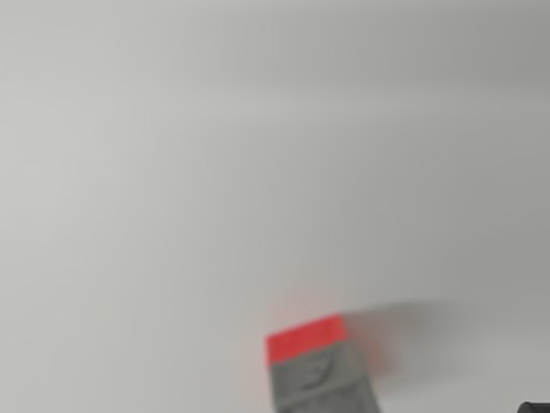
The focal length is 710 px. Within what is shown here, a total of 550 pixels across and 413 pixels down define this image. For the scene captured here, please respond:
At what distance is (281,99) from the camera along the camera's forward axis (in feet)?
1.50

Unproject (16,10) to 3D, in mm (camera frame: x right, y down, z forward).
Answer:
(-160, -121, 439)

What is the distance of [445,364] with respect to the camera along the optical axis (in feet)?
1.62

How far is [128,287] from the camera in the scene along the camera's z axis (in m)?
0.47

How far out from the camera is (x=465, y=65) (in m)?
0.46

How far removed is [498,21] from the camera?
45.3 centimetres

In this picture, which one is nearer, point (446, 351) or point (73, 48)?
point (73, 48)

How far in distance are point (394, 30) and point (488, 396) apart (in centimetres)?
25.8

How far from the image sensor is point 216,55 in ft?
1.47

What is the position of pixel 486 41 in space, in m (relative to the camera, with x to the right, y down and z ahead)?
(0.131, -0.103, 0.455)

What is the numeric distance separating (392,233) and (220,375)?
6.00 inches

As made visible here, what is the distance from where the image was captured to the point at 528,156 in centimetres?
46.9

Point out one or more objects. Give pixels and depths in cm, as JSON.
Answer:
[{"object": "red cube", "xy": [309, 343], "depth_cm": 45.4}]

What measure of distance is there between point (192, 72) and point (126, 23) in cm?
5.0

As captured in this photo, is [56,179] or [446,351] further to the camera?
[446,351]

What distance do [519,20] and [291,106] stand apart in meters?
0.15

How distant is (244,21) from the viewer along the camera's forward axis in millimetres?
446
